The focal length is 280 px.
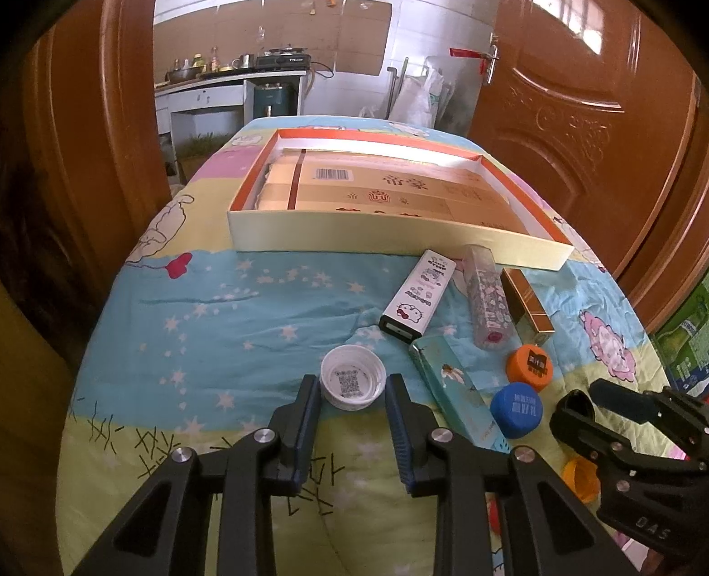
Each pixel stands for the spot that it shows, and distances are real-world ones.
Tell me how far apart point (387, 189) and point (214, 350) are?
0.711 ft

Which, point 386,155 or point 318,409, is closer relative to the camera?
point 318,409

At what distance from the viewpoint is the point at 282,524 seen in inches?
3.06

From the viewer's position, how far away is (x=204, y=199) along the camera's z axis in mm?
231

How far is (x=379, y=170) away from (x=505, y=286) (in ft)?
0.65

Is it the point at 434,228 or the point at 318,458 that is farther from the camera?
the point at 434,228

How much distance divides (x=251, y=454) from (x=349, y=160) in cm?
32.6

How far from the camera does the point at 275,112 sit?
1422 millimetres

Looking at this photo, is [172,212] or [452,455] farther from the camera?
[172,212]

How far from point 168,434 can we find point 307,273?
12.6 centimetres

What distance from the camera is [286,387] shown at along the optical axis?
123 millimetres

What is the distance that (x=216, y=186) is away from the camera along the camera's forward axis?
9.84 inches

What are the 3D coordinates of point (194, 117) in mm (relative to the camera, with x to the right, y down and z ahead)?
(-1106, -1218, 1433)

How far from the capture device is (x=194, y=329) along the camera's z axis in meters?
0.14

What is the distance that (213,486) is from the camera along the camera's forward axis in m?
0.06

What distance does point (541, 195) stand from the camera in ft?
2.14

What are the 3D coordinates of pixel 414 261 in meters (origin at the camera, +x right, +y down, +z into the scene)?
(0.043, -0.020, 0.200)

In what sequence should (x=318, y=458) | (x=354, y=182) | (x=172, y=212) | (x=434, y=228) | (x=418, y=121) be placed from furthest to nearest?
(x=418, y=121) > (x=354, y=182) > (x=172, y=212) > (x=434, y=228) > (x=318, y=458)

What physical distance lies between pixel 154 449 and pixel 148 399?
0.089ft

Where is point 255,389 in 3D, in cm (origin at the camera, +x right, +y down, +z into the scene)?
(-4.7, 4.7, 11.9)

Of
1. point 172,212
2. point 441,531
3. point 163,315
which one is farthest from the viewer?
point 172,212

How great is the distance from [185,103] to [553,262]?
6.150 feet

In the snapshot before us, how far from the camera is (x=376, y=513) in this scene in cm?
8.6
